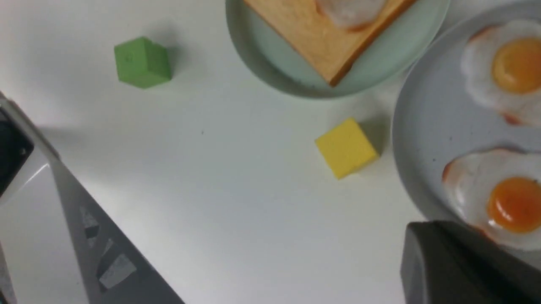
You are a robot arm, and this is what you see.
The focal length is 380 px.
Q: If the orange-yolked white fried egg at (500, 63) stays put and the green cube at (143, 69) is nudged so they separate, which way is the green cube at (143, 69) nudged, left or right, as the camera sees it?
A: Left.
Q: If this photo were mirrored left to right, would the green cube at (143, 69) end up on the left half?
A: No.
Q: If I pad the canvas so the orange-yolked white fried egg at (500, 63) ends up centred, which side needs the extra padding, left or right?
A: Right.
